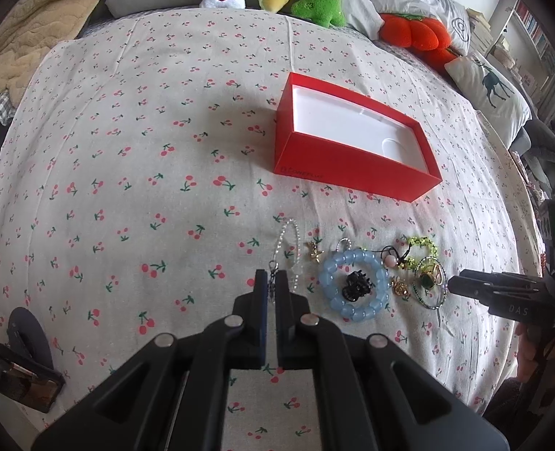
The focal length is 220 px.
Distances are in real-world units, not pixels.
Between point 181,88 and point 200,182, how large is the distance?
0.481ft

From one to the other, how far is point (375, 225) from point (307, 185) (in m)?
0.078

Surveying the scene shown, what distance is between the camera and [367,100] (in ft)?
0.686

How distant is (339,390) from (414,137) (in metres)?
0.286

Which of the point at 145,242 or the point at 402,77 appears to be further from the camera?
the point at 402,77

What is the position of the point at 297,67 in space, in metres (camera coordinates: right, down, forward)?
(0.034, -0.250, 0.289)

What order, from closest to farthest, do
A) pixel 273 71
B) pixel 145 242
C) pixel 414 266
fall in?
pixel 145 242, pixel 414 266, pixel 273 71

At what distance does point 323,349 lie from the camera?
0.211 feet

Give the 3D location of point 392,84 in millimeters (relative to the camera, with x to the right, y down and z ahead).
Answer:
(236, -282, 341)

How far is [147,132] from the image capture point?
185mm

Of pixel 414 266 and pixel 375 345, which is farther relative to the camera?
pixel 414 266

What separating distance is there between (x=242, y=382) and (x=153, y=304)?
8.3 cm

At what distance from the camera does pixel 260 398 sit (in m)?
0.122

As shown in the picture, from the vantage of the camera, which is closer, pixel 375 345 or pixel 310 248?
pixel 375 345

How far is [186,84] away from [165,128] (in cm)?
8.0

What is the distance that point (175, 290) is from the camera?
142mm

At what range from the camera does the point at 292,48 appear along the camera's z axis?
0.293 m

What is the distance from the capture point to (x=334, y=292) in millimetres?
170

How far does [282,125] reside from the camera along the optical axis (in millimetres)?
192

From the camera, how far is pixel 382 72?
1.106ft

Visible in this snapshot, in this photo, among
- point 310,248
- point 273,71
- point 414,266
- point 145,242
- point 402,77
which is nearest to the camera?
point 145,242

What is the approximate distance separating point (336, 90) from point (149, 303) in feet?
0.861

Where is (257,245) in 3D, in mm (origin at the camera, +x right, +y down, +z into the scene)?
(-15, 15, 169)
